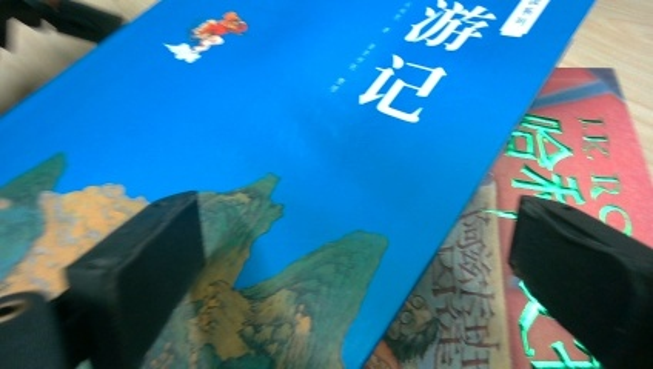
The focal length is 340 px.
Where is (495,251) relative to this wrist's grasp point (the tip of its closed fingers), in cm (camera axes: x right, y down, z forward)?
(5.1, 1.7, 0.6)

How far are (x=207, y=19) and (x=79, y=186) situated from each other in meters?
0.106

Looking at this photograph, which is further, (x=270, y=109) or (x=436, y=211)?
(x=270, y=109)

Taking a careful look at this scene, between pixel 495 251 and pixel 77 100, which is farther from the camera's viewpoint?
pixel 77 100

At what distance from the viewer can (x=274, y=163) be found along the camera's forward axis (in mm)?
103

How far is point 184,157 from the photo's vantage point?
4.48 inches

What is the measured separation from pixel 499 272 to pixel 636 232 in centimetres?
4.9

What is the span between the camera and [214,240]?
3.69 inches

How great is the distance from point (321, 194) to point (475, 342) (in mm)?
68

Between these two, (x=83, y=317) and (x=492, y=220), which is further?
(x=492, y=220)

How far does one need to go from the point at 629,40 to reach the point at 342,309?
0.292 meters

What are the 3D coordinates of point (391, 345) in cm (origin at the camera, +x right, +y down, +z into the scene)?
(2.1, 5.2, 10.7)

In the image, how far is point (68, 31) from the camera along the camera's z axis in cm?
22.1

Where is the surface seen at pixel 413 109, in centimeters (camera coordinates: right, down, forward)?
(2.7, -2.3, 10.3)

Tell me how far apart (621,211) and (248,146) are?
5.24 inches

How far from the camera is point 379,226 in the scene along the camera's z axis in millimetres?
87

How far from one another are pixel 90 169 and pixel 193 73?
0.059 metres

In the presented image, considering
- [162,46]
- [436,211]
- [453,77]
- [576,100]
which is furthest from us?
[162,46]

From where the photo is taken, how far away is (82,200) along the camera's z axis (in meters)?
0.110

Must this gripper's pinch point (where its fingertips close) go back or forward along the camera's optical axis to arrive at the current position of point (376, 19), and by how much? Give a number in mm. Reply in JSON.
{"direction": "forward", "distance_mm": 30}

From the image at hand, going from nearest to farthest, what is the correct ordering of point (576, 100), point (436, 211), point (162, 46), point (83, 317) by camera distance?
1. point (83, 317)
2. point (436, 211)
3. point (576, 100)
4. point (162, 46)

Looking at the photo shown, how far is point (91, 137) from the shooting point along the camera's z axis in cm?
13.3

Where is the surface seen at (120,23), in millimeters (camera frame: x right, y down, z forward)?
(-143, -112, 232)

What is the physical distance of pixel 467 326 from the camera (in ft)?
0.353

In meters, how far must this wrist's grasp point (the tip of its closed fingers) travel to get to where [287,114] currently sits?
0.038

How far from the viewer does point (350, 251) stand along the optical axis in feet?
0.280

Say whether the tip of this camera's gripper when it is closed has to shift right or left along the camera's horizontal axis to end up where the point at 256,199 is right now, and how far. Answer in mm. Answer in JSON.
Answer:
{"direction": "left", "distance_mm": 29}
